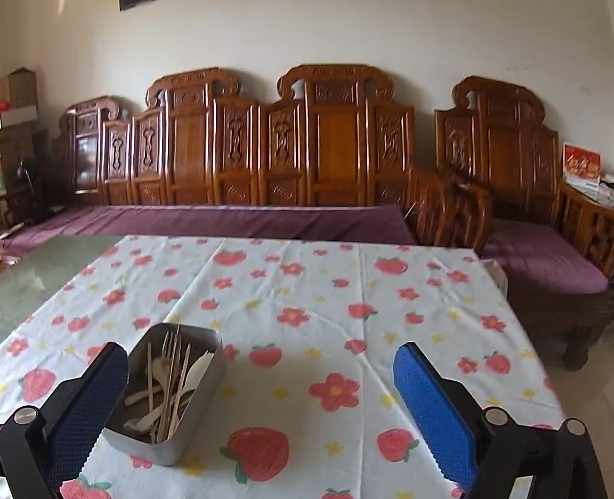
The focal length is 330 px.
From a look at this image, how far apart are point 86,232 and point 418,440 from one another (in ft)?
4.82

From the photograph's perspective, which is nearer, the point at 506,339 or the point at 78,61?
the point at 506,339

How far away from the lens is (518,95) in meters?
1.21

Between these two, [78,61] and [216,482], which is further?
[78,61]

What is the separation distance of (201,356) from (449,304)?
18.54 inches

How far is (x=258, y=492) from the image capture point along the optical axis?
0.28 meters

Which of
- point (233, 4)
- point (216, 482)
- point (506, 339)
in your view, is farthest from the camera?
point (233, 4)

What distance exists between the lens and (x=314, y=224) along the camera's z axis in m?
1.25

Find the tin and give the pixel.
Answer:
(151, 439)

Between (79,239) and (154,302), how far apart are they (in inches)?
22.00

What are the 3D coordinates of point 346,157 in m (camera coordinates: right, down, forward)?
(0.182, -0.407, 1.413)

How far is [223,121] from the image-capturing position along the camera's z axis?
1.44 meters

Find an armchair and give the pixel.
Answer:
[544, 258]

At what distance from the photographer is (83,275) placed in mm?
693

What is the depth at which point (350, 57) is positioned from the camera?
1317 millimetres

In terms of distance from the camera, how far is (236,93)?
4.606 feet

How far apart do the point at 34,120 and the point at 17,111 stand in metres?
0.19

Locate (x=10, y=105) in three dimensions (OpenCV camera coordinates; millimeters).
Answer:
(-1834, -958, 1286)

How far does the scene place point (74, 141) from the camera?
1552 mm
